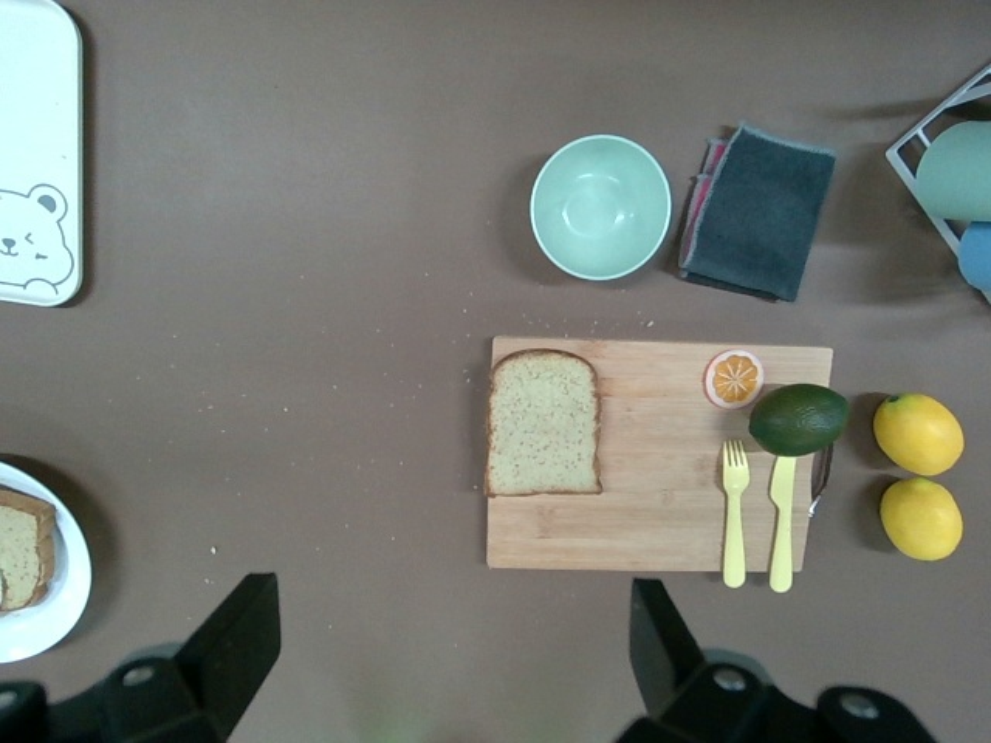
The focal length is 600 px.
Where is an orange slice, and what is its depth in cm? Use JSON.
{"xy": [734, 375], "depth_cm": 57.1}
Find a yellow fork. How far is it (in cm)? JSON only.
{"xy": [734, 457], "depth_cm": 58.3}
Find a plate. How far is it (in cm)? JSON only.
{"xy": [28, 630], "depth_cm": 61.0}
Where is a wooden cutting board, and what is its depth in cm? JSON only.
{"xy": [655, 517], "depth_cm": 60.3}
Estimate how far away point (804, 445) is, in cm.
52.9
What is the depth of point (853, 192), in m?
0.557
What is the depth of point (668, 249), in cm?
56.6
